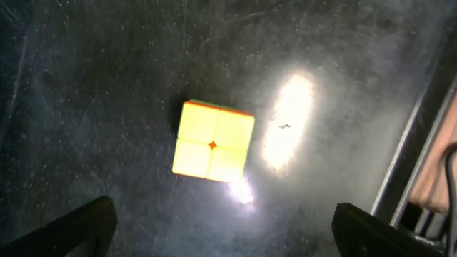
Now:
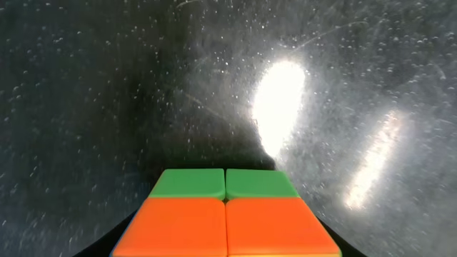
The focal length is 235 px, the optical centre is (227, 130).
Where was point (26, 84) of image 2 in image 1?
[142, 79]
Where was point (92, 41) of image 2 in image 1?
[168, 59]
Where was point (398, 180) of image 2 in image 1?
[321, 120]
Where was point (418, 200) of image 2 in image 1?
[335, 132]
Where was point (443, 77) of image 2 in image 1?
[336, 65]
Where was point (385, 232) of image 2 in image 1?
[319, 150]
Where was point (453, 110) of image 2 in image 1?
[345, 81]
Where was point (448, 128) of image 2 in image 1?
[344, 91]
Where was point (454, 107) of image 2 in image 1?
[345, 80]
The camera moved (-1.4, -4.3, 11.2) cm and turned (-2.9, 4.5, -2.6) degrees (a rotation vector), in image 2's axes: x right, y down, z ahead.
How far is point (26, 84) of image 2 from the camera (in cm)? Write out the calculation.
In image 1: (142, 79)
Lens distortion: small
Corrected for the turn = (142, 79) rotated by (2.9, -4.5, 2.6) degrees = (122, 60)
Shift in x = 122 - 26 = 96 px
Pixels from centre = 122 - 227 = -105 px
Depth = (focal length * move right - pixels from centre * move ahead) / shift = (235 * (-1.4) - (-105) * 11.2) / 96 = (-329 - (-1176)) / 96 = 847 / 96 = 8.8 cm
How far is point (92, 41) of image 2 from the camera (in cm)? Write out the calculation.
In image 1: (168, 59)
Lens distortion: small
Corrected for the turn = (168, 59) rotated by (2.9, -4.5, 2.6) degrees = (150, 41)
Shift in x = 150 - 92 = 58 px
Pixels from centre = 150 - 227 = -77 px
Depth = (focal length * move right - pixels from centre * move ahead) / shift = (235 * (-1.4) - (-77) * 11.2) / 58 = (-329 - (-862.4)) / 58 = 533.4 / 58 = 9.2 cm
